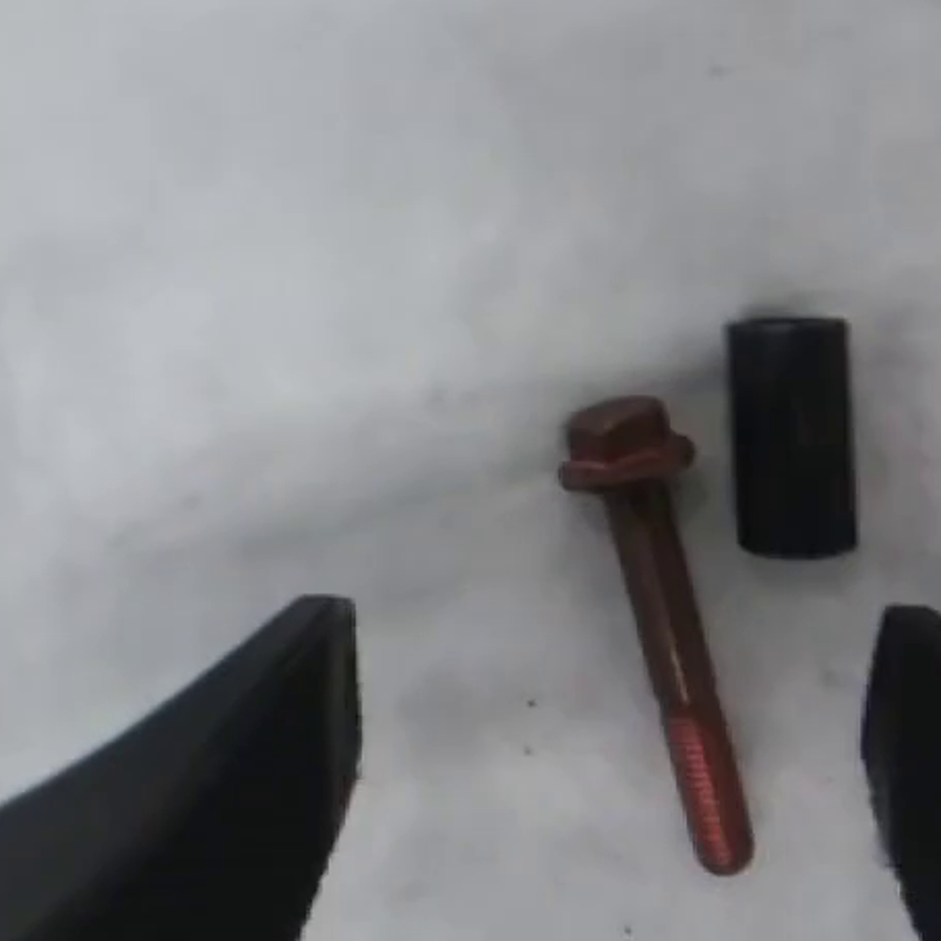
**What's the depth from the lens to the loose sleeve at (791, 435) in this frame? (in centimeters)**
Maybe 14.5 centimeters.

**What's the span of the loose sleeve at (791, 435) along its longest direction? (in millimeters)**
I'd guess 35 millimeters.

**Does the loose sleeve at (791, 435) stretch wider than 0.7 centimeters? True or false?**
true

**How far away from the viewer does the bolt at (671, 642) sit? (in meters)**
About 0.150 meters from the camera.

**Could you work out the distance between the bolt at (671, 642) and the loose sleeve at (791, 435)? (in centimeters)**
3.5 centimeters or so.

